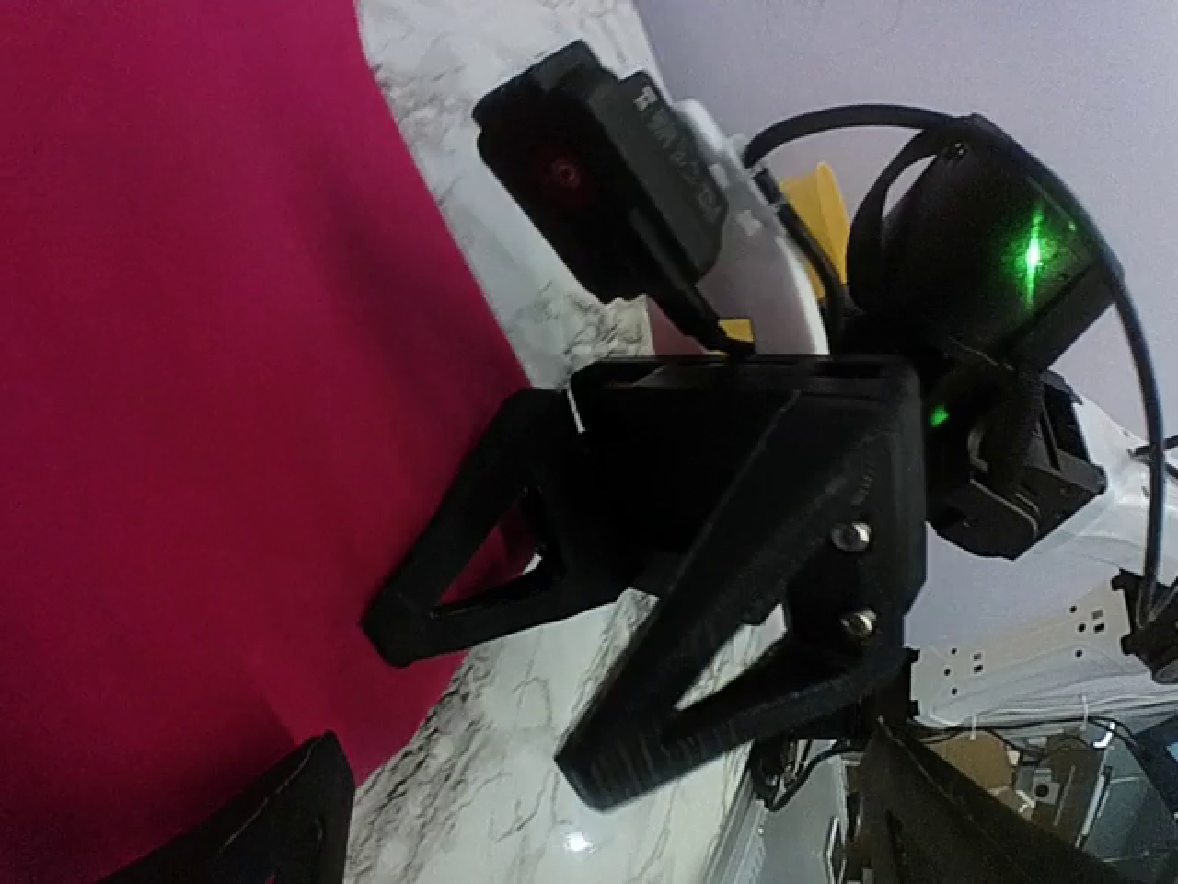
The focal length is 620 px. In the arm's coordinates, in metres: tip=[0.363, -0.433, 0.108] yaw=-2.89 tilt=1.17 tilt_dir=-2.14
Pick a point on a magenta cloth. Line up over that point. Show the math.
Magenta cloth: at (254, 354)
Going straight down, the gripper lands at: (606, 777)
Error right in the image ≈ -0.027 m
Error up in the image ≈ 0.085 m
Image right, in the arm's axes = (cos(yaw), sin(yaw)) = (cos(-2.89), sin(-2.89)) = (-0.969, -0.249)
Image up, in the arm's axes = (-sin(yaw), cos(yaw)) = (0.249, -0.969)
Move = error right * image right + error up * image up = -0.027 * (-0.969, -0.249) + 0.085 * (0.249, -0.969) = (0.047, -0.076) m
Target = tip + move = (0.363, -0.433) + (0.047, -0.076) = (0.410, -0.509) m
Length of the move = sqrt(0.047^2 + (-0.076)^2) = 0.089 m
Lined up before the move (within 0.02 m)? 0.089 >= 0.02, so no
